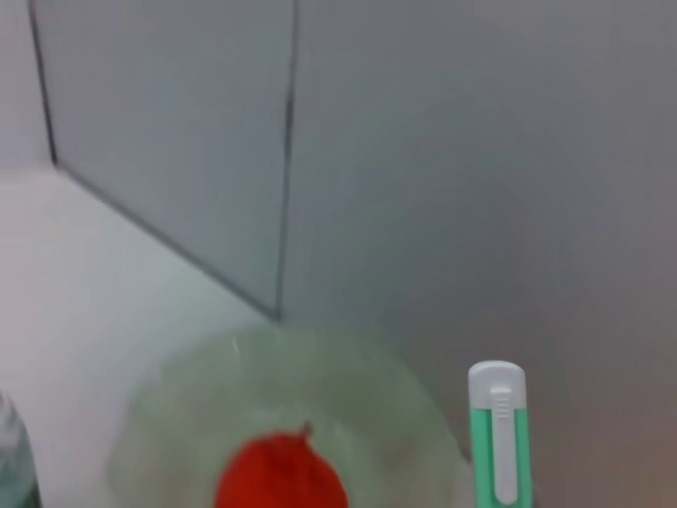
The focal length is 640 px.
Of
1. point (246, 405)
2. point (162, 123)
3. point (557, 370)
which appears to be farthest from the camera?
point (162, 123)

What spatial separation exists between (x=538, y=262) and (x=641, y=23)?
149 mm

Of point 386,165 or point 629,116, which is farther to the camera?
point 386,165

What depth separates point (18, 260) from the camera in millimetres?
631

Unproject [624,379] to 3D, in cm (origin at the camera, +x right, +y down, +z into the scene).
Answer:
(17.0, 7.5, 39.3)

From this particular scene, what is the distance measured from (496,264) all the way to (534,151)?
3.21 inches

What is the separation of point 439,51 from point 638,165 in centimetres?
13.7

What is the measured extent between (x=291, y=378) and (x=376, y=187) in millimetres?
164

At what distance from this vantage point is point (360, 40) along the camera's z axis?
43.8cm

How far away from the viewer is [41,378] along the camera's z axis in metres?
0.507

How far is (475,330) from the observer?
17.99 inches

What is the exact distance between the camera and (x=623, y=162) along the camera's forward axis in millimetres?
352

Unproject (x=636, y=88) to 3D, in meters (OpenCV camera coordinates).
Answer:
(0.150, -0.087, 0.335)

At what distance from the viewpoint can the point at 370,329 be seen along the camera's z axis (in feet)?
1.739

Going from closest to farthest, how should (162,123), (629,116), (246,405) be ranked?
(629,116) < (246,405) < (162,123)

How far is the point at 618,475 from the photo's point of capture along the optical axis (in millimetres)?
416

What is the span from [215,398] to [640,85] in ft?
1.138

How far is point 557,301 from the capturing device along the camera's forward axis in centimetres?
40.6

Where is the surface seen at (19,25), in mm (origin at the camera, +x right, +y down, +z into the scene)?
(-357, -252, 707)

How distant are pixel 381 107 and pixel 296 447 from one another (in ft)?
0.762

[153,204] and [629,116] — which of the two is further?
[153,204]

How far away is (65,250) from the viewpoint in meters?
0.656

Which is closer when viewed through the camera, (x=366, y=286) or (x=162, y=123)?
(x=366, y=286)
